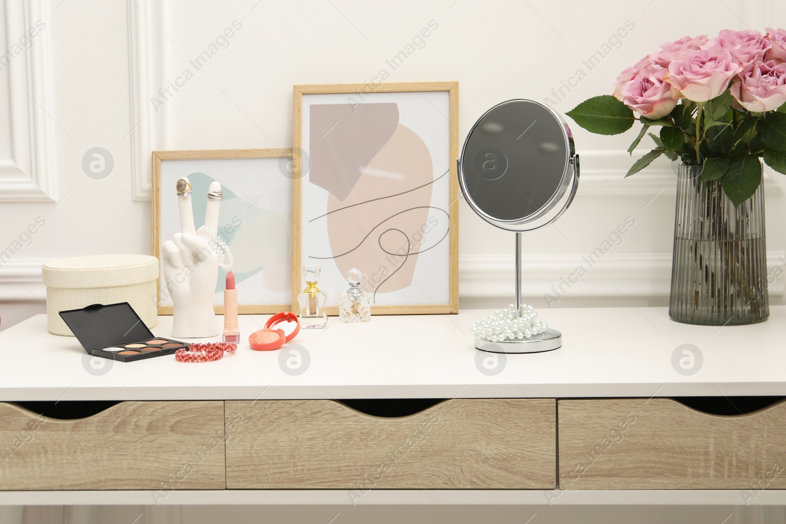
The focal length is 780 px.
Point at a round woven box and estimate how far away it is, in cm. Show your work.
Position in the image: (100, 286)
Edge pixels: (46, 290), (156, 280)
Apparent size = √((156 - 46)² + (290 - 280)²) = 110 px
Real size ≈ 14.3 cm
Distance from the camera = focal length × real size / apparent size = 780 × 14.3 / 110 = 101.4 cm
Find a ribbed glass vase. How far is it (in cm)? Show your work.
Position in the image: (717, 255)
Edge pixels: (700, 166), (727, 323)
Apparent size = √((727 - 700)² + (323 - 166)²) = 159 px
Real size ≈ 20.8 cm
Distance from the camera = focal length × real size / apparent size = 780 × 20.8 / 159 = 102.0 cm
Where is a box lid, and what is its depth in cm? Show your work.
Position in the image: (100, 271)
Edge pixels: (43, 274), (158, 267)
Apparent size = √((158 - 43)² + (274 - 267)²) = 115 px
Real size ≈ 14.8 cm
Distance from the camera = focal length × real size / apparent size = 780 × 14.8 / 115 = 100.4 cm
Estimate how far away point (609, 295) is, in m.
1.172
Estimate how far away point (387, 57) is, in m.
1.160
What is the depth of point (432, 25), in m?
1.155
